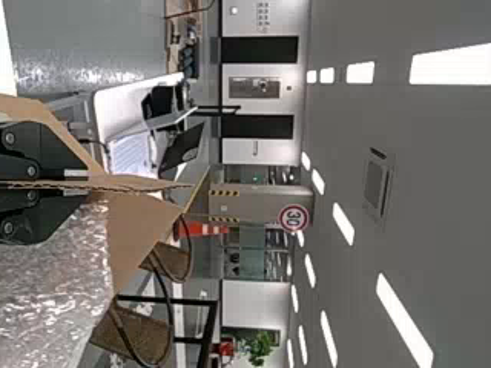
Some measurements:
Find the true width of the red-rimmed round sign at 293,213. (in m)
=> around 0.48 m
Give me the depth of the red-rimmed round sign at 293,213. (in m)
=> around 5.27 m
